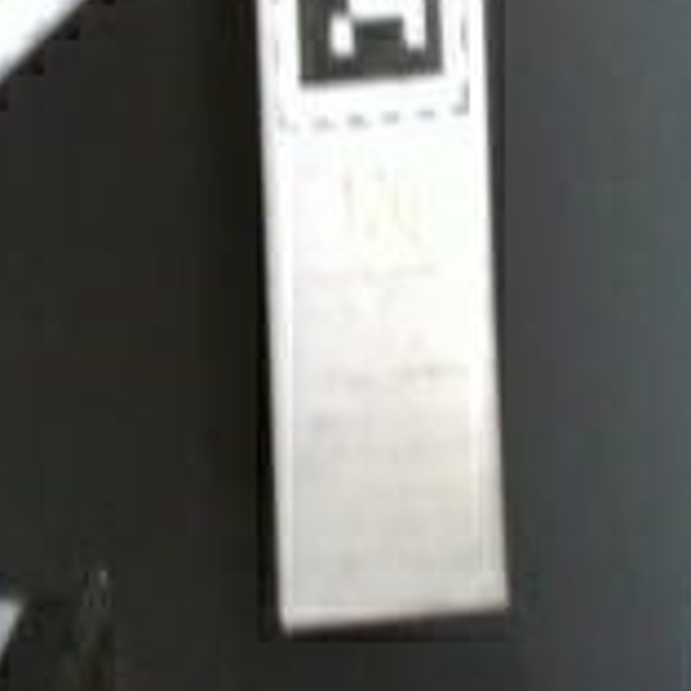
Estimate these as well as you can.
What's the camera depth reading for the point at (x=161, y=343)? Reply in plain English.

Somewhere near 12.6cm.

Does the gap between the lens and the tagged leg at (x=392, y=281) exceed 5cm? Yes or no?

yes

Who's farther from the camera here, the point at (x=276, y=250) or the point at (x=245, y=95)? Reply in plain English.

It would be the point at (x=245, y=95).

